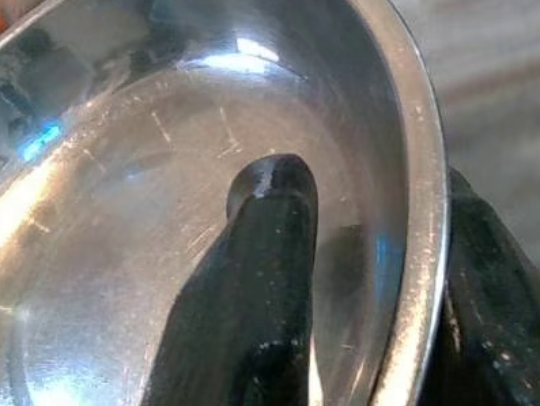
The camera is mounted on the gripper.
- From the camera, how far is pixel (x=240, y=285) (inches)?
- 2.6 in
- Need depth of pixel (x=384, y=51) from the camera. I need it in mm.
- 86 mm
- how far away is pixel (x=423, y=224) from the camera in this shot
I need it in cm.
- 6.7 cm
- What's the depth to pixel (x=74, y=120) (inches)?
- 7.1 in
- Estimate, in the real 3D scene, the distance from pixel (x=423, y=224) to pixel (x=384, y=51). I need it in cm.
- 3.3 cm
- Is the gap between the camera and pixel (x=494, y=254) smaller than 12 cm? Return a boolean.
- True
